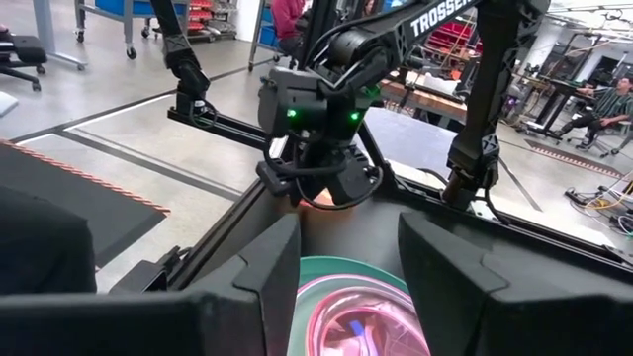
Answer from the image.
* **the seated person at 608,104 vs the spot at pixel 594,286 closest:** The spot at pixel 594,286.
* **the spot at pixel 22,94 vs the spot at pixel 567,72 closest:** The spot at pixel 22,94.
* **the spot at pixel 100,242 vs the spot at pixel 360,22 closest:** The spot at pixel 360,22.
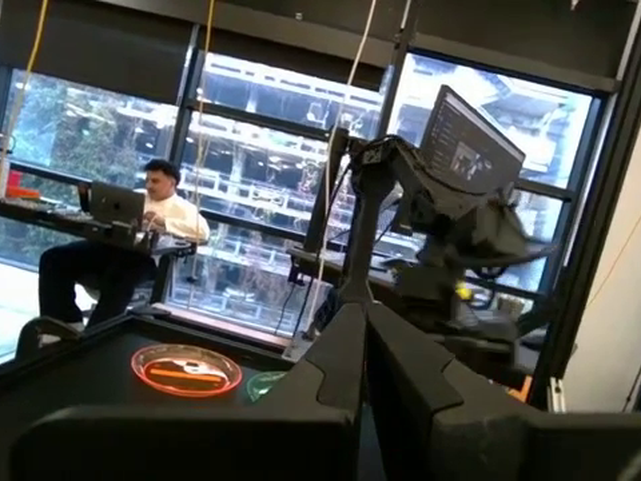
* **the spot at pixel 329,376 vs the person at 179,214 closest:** The spot at pixel 329,376.
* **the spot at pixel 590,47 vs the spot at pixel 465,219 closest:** The spot at pixel 465,219.
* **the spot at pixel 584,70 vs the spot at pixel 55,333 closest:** The spot at pixel 55,333.
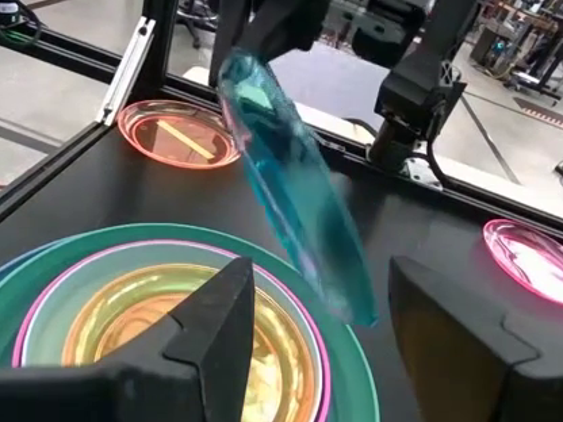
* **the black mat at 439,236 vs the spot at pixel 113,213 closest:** The spot at pixel 113,213.
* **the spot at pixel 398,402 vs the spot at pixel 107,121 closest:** The spot at pixel 398,402.
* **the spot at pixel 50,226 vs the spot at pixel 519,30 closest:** The spot at pixel 50,226.
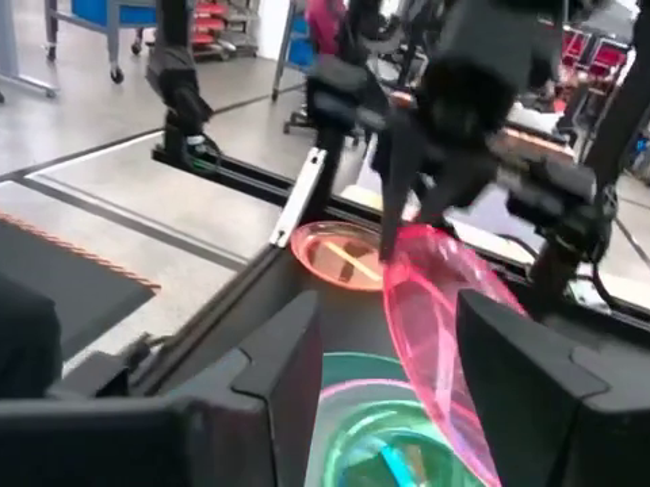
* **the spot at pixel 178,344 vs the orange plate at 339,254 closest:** The spot at pixel 178,344.
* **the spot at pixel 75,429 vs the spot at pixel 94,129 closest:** The spot at pixel 75,429.
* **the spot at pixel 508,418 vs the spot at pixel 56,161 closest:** The spot at pixel 508,418.
